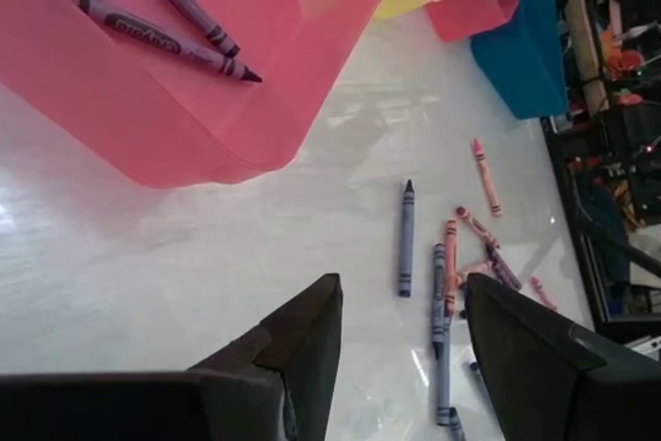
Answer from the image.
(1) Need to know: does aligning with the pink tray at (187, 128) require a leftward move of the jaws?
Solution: Yes.
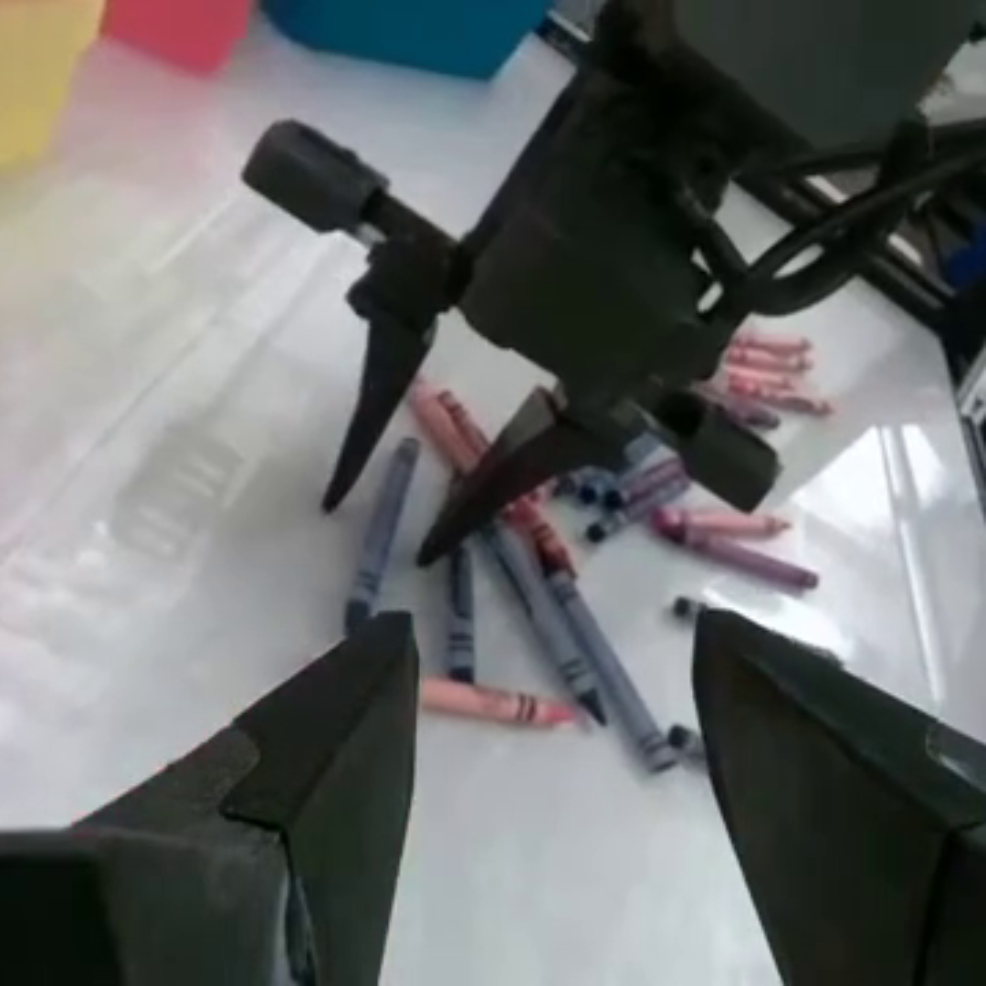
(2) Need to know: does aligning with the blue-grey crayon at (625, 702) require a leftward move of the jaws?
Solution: No.
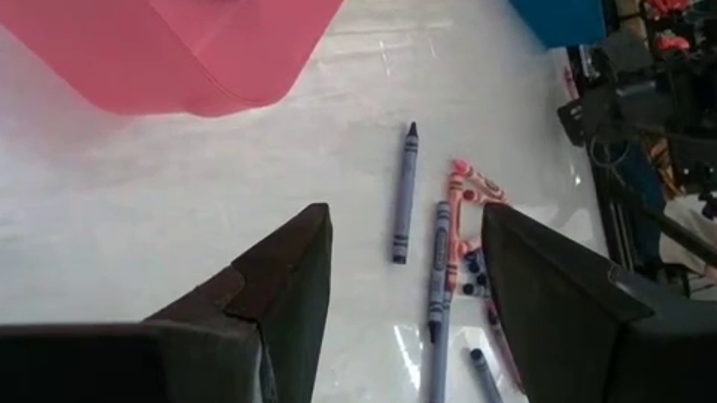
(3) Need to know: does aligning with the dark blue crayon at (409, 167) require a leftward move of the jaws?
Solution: No.
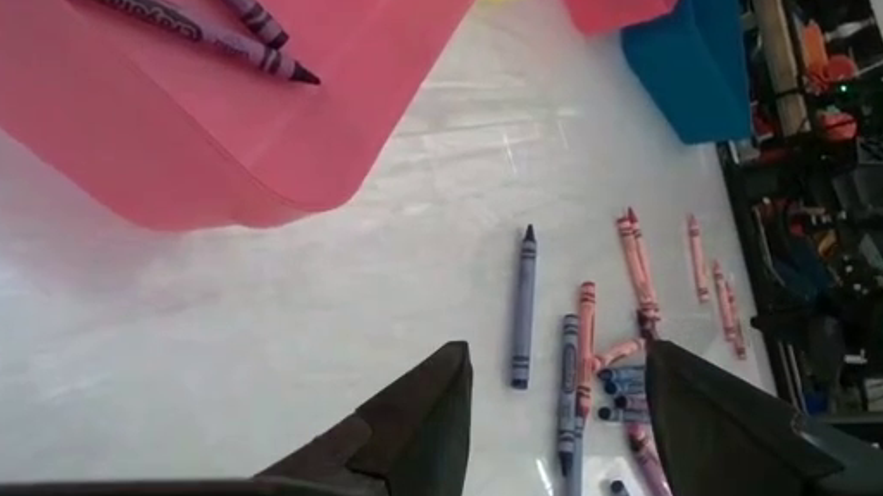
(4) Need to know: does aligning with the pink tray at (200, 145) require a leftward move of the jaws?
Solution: Yes.
